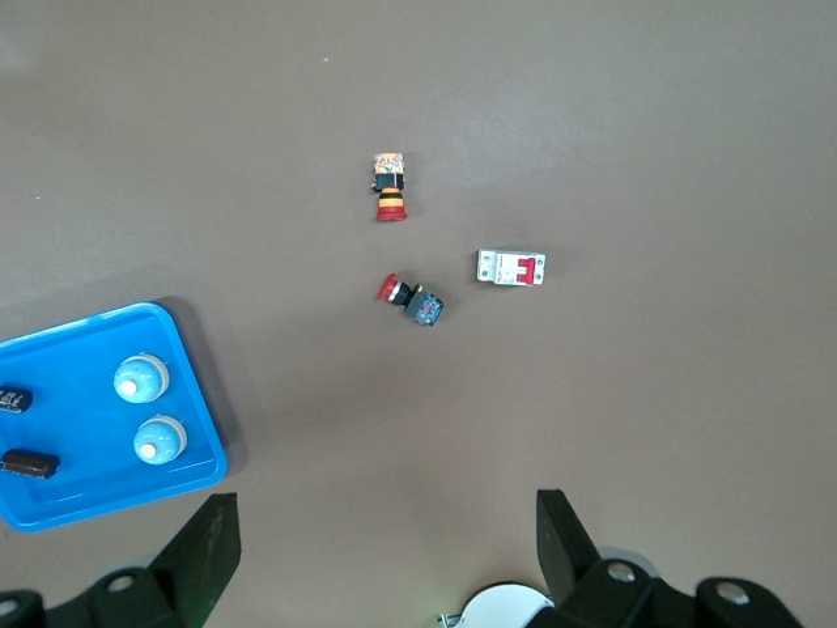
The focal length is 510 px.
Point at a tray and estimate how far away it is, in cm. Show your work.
Position in the image: (80, 421)
Endpoints: (69, 323), (119, 510)
Span in pixels = sqrt((119 - 69)**2 + (510 - 323)**2) = 194 px
Physical span ~ 26.7 cm
Depth = focal length * physical span / span in pixels = 510 * 26.7 / 194 = 70.2 cm
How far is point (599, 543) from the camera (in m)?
0.73
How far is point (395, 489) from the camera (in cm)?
71.4
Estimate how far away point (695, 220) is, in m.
0.63
